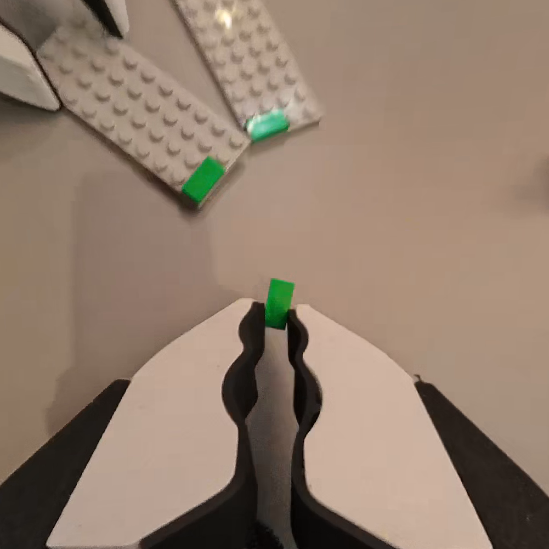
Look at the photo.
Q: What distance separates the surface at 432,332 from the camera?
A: 176 millimetres
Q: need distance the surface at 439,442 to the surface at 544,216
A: 165 millimetres
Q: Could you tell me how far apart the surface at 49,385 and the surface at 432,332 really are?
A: 144 millimetres
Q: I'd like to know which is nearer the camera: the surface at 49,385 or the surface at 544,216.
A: The surface at 49,385
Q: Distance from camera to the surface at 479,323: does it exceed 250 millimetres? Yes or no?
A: No
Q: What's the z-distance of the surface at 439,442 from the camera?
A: 76 millimetres
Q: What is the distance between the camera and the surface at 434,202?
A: 194 millimetres
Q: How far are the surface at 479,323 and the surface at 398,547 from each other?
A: 142 millimetres
